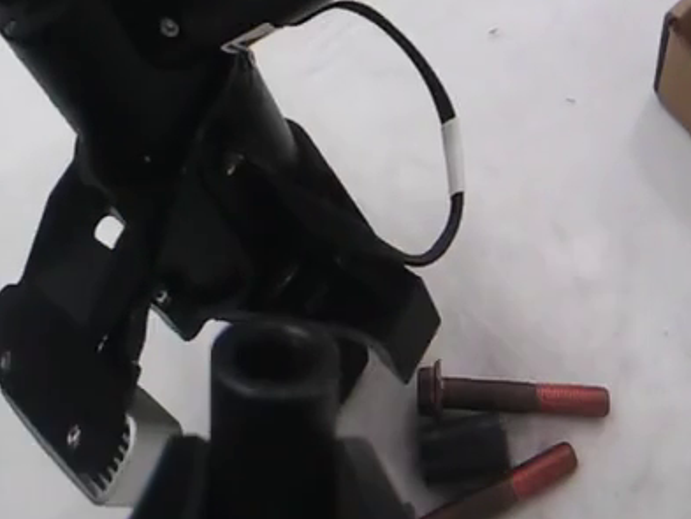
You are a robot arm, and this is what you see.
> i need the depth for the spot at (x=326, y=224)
It's roughly 23.9 cm from the lens.
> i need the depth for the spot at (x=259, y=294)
It's roughly 25.0 cm from the lens.
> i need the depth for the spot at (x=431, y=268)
It's roughly 35.7 cm from the lens.
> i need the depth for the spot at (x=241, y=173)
It's roughly 23.6 cm from the lens.
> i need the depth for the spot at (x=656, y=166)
It's roughly 35.9 cm from the lens.
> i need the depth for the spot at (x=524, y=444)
It's roughly 31.9 cm from the lens.
